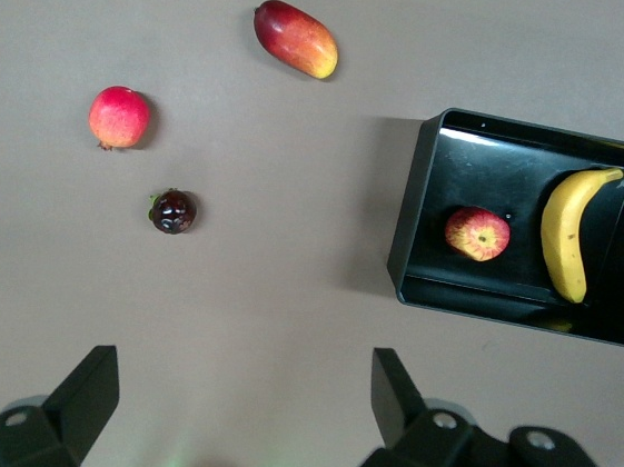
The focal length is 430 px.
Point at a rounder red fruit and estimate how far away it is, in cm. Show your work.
Pixel: (118, 119)
Opposite edges: (105, 89), (133, 144)
Apparent size = √((133 − 105)² + (144 − 89)²) = 62 px
Real size ≈ 7.6 cm
Distance from the camera = focal length × real size ÷ apparent size = 430 × 7.6 ÷ 62 = 52.7 cm
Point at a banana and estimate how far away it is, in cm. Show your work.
Pixel: (571, 197)
Opposite edges: (554, 284), (591, 170)
Apparent size = √((591 − 554)² + (284 − 170)²) = 120 px
Real size ≈ 16.3 cm
Distance from the camera = focal length × real size ÷ apparent size = 430 × 16.3 ÷ 120 = 58.4 cm
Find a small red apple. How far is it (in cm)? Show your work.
Pixel: (476, 232)
Opposite edges: (466, 254), (487, 212)
Apparent size = √((487 − 466)² + (254 − 212)²) = 47 px
Real size ≈ 6.1 cm
Distance from the camera = focal length × real size ÷ apparent size = 430 × 6.1 ÷ 47 = 55.8 cm
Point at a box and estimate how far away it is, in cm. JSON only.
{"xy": [496, 164], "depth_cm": 59.9}
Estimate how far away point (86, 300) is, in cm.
65.4
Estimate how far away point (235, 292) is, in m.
0.643
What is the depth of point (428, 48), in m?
0.578
